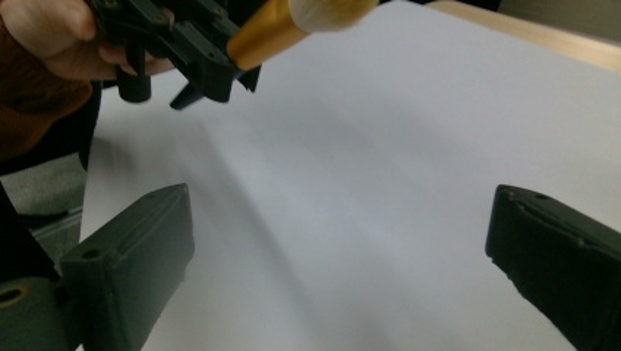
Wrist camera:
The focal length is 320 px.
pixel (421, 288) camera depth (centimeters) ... 18
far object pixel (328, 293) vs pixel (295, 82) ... pixel (295, 82)
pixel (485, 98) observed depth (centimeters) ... 30
